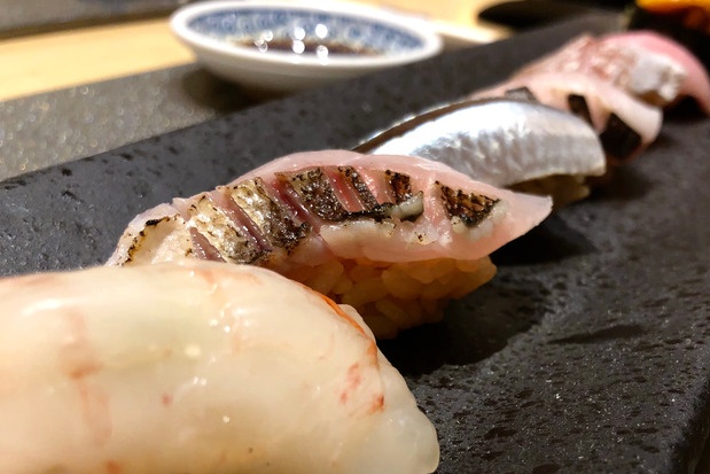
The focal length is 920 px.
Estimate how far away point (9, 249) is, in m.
0.16
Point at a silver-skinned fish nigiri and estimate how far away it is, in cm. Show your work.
Pixel: (502, 145)
Endpoints: (358, 147), (603, 158)
Apparent span = √((603 − 358)² + (158 − 147)²) = 245 px
Physical span ≈ 5.4 cm
Depth = focal length × physical span / apparent span = 920 × 5.4 / 245 = 20.3 cm
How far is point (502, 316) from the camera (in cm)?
18.7
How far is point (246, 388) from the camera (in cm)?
12.6
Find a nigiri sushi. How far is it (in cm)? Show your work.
Pixel: (345, 230)
Endpoints: (129, 226), (541, 219)
Apparent span = √((541 − 129)² + (226 − 219)²) = 412 px
Physical span ≈ 7.3 cm
Depth = focal length × physical span / apparent span = 920 × 7.3 / 412 = 16.3 cm
